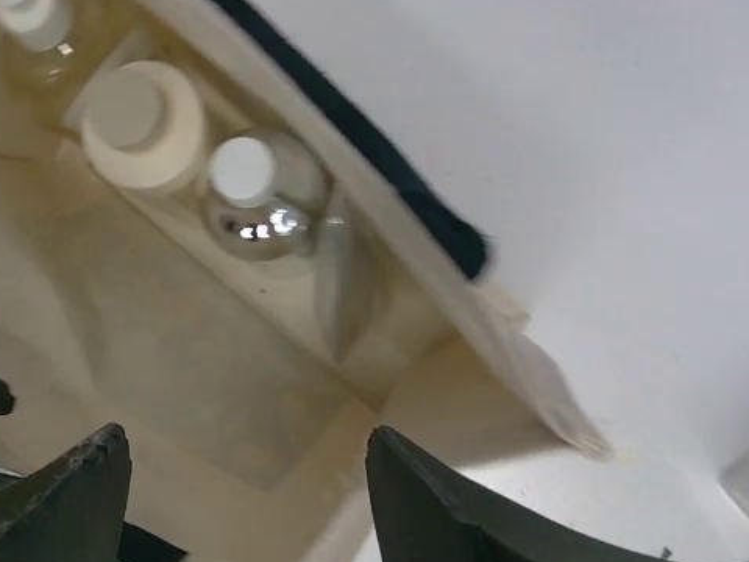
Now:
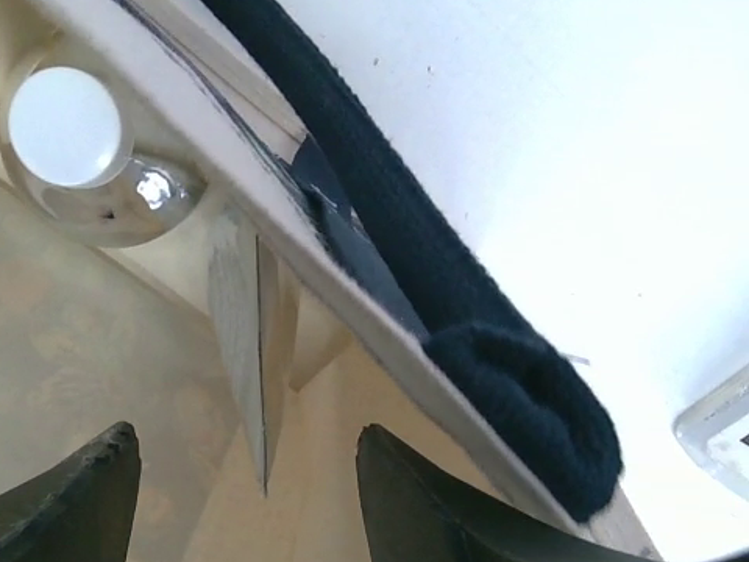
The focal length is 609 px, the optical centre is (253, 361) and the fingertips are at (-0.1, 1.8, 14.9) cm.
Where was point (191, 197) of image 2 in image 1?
[308, 229]
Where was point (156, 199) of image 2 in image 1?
[284, 230]
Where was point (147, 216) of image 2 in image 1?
[277, 239]
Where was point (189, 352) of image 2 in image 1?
[296, 369]
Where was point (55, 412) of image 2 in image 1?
[195, 390]
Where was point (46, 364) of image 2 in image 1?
[192, 359]
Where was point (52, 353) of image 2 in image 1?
[197, 353]
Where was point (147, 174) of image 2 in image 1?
[281, 210]
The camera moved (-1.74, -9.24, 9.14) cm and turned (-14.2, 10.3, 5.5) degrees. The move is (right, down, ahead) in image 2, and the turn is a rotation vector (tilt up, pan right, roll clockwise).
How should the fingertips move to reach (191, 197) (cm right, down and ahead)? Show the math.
Same point in image 1: (308, 229)
Lens distortion: small
With the camera's turn undone = (308, 229) rotated by (14.2, -10.3, -5.5) degrees = (176, 58)
Parallax in y = 58 - 197 = -139 px
Pixels from centre = 58 - 361 = -303 px
Depth = (focal length * move down - pixels from centre * move ahead) / parallax = (609 * (-9.24) - (-303) * 9.14) / (-139) = (-5627.16 - (-2769.42)) / (-139) = -2857.74 / (-139) = 20.6 cm
Right of the camera = (x - centre x) * depth / focal length = (191 - 253) * 20.6 / 609 = -2.1 cm
Down from the camera = (y - centre y) * depth / focal length = (197 - 361) * 20.6 / 609 = -5.5 cm
Offset = (right, down, depth) - fingertips = (-2.1, -5.5, 20.6) - (-0.1, 1.8, 14.9) = (-2.0, -7.3, 5.7) cm
If I closed now, would that point be between the fingertips? no
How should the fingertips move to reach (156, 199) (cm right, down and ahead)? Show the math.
Same point in image 1: (284, 230)
Lens distortion: small
With the camera's turn undone = (284, 230) rotated by (14.2, -10.3, -5.5) degrees = (150, 60)
Parallax in y = 60 - 199 = -139 px
Pixels from centre = 60 - 361 = -301 px
Depth = (focal length * move down - pixels from centre * move ahead) / parallax = (609 * (-9.24) - (-301) * 9.14) / (-139) = (-5627.16 - (-2751.14)) / (-139) = -2876.02 / (-139) = 20.7 cm
Right of the camera = (x - centre x) * depth / focal length = (156 - 253) * 20.7 / 609 = -3.3 cm
Down from the camera = (y - centre y) * depth / focal length = (199 - 361) * 20.7 / 609 = -5.5 cm
Offset = (right, down, depth) - fingertips = (-3.3, -5.5, 20.7) - (-0.1, 1.8, 14.9) = (-3.2, -7.3, 5.8) cm
If I closed now, would that point be between the fingertips? no
